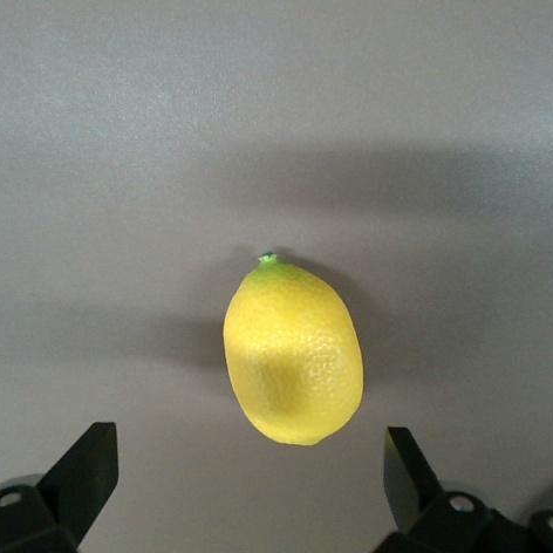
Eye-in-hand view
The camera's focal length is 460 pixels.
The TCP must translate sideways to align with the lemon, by 1.6cm to the right.
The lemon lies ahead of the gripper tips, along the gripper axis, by 3.0cm.
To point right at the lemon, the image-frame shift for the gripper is up.
